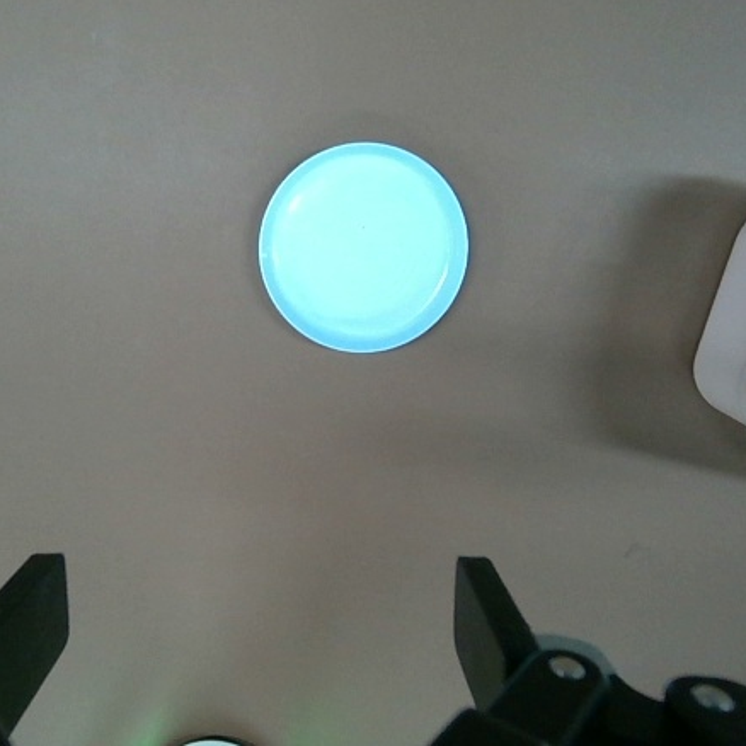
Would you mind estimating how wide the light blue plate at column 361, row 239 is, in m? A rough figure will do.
0.18 m
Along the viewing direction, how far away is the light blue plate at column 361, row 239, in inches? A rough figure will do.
24 in
